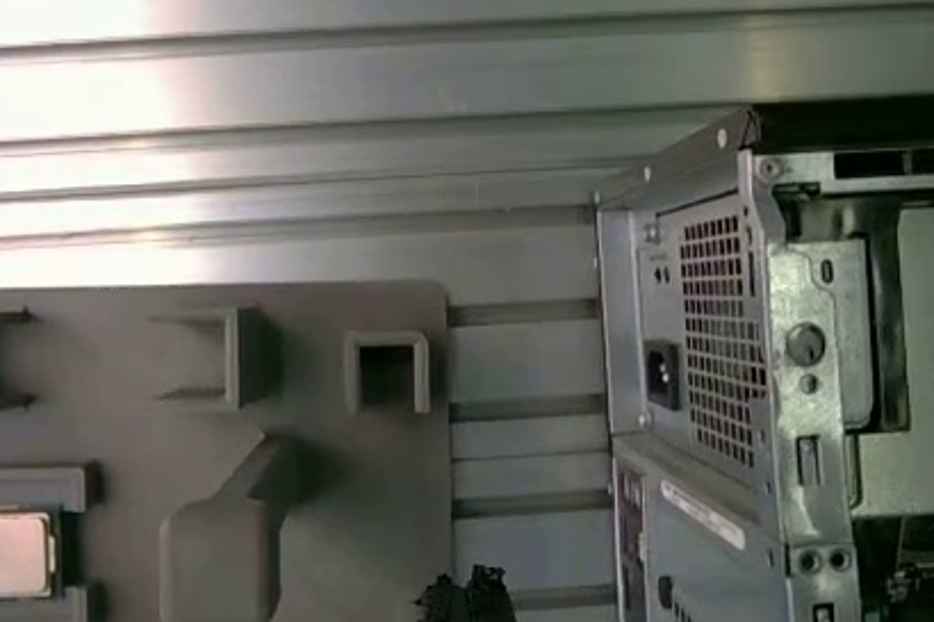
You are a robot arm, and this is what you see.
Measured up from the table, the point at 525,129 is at 0 mm.
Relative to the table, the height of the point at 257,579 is 147 mm.
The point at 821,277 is 171 mm above the table.
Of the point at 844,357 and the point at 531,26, the point at 531,26 is lower.
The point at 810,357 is 171 mm above the table.
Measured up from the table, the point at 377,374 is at 20 mm.
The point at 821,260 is 171 mm above the table.
